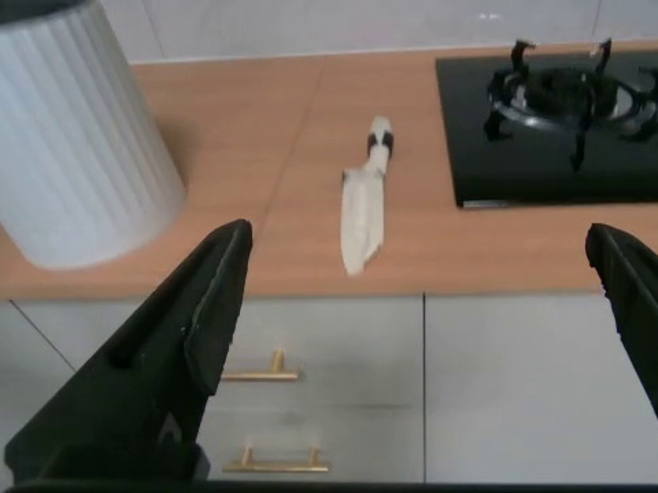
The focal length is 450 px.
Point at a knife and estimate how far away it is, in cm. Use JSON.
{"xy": [362, 212], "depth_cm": 39.6}
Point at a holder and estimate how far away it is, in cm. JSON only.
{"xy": [59, 144], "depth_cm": 34.3}
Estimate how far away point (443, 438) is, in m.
0.619
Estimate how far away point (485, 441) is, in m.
0.618
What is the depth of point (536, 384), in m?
0.508
